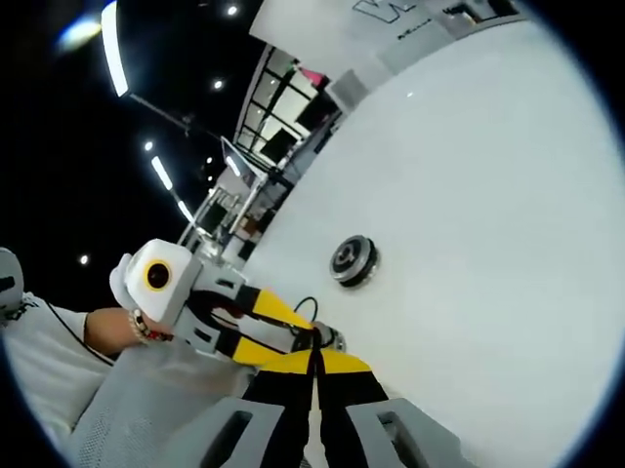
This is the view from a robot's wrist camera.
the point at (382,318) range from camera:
12.3 cm.
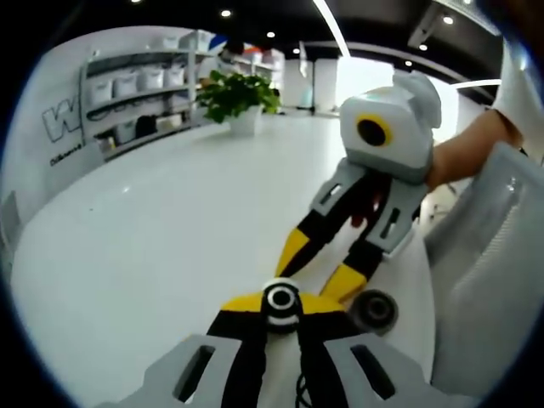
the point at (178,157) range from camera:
49.2 cm.
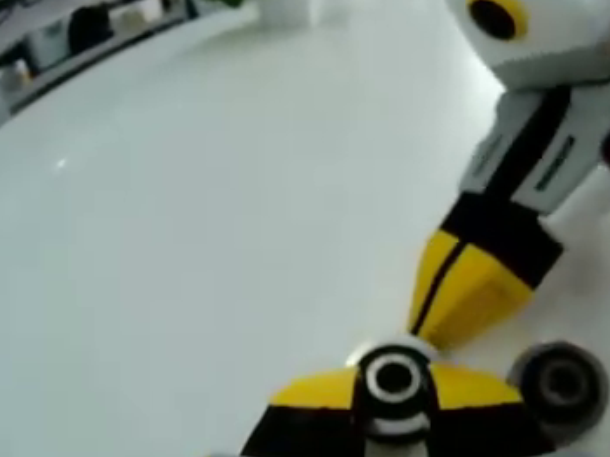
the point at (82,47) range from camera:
167.2 cm.
